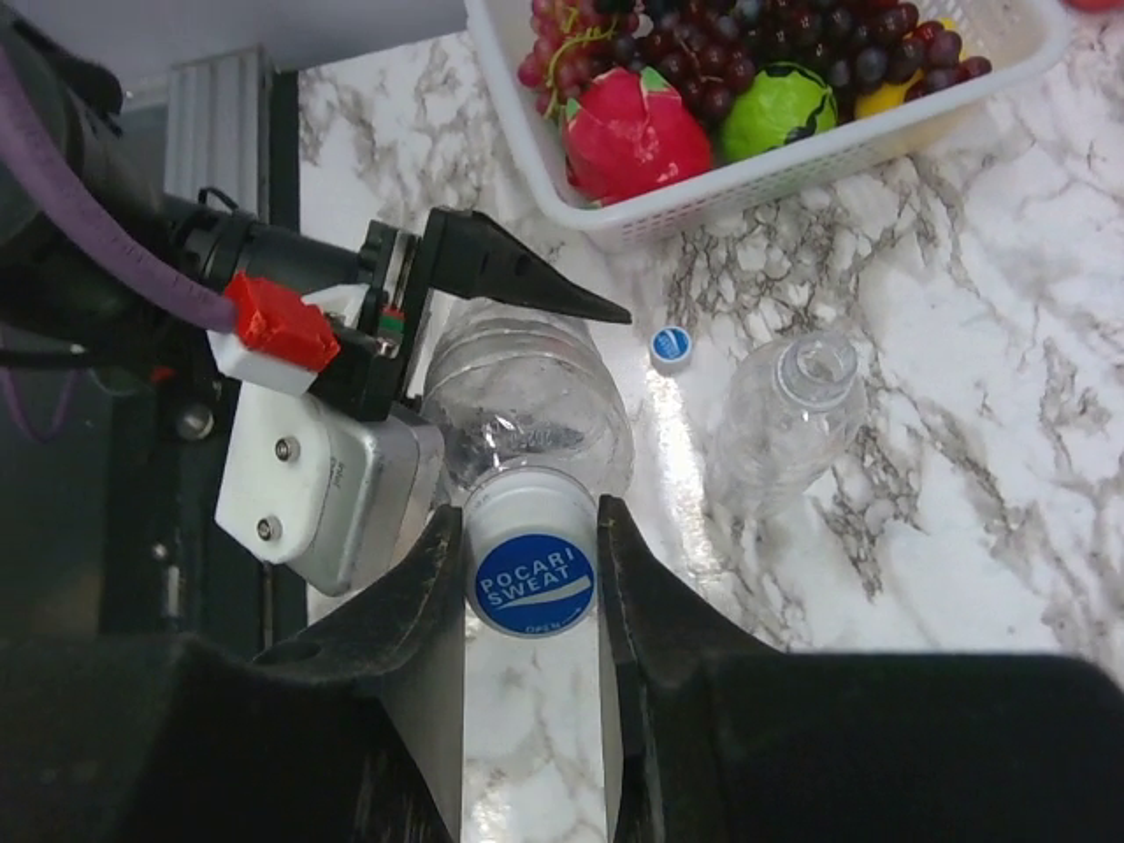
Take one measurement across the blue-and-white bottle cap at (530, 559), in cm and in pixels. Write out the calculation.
Physical span ≈ 3.3 cm
Endpoints: (530, 468), (530, 636)
Apparent span = 636 - 468 = 168 px
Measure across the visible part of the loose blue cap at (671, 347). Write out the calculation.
Physical span ≈ 3.4 cm
Endpoints: (671, 327), (671, 374)
Apparent span = 374 - 327 = 47 px
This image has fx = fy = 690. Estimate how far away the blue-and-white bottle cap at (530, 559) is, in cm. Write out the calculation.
Distance from the camera = focal length × physical span / apparent span = 690 × 3.3 / 168 = 13.6 cm
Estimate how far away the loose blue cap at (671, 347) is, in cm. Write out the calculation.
Distance from the camera = focal length × physical span / apparent span = 690 × 3.4 / 47 = 49.9 cm
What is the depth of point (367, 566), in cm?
15.8
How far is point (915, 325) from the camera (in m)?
0.483
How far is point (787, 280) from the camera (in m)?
0.508
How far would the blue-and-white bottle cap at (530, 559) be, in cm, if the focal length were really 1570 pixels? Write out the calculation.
Distance from the camera = focal length × physical span / apparent span = 1570 × 3.3 / 168 = 30.8 cm
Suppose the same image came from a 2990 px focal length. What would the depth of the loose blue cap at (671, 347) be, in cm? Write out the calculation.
Distance from the camera = focal length × physical span / apparent span = 2990 × 3.4 / 47 = 216.3 cm
